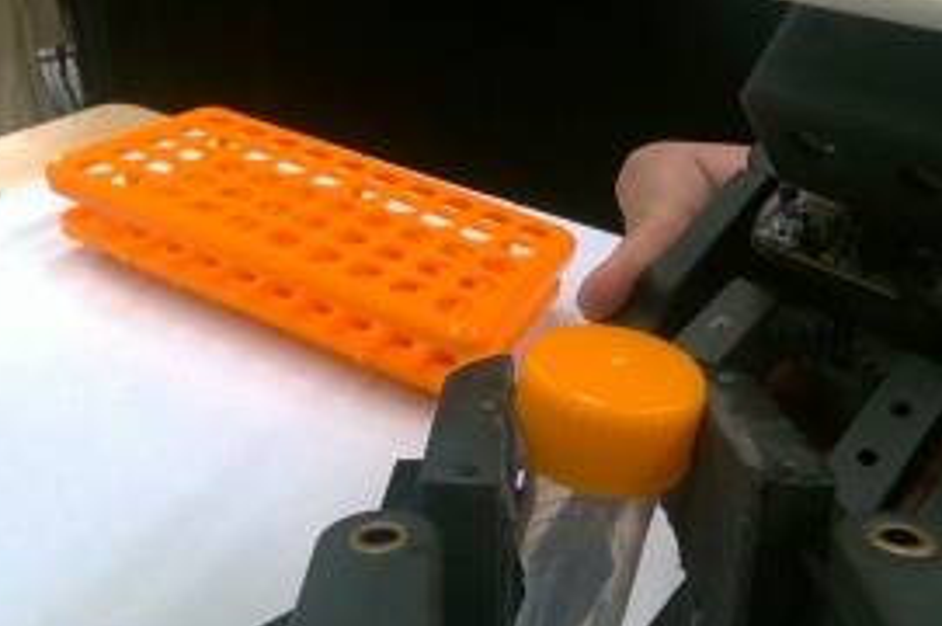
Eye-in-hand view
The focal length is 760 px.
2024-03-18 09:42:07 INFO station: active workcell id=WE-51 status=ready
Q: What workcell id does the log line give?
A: WE-51
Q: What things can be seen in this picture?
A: Tube rack, capped tube, gripper, hand, white surface
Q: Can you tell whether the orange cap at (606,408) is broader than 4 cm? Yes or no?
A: No.
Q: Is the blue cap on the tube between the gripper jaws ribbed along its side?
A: The cap has ribbed sides, but it is orange, not blue.
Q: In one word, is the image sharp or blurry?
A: Blurry
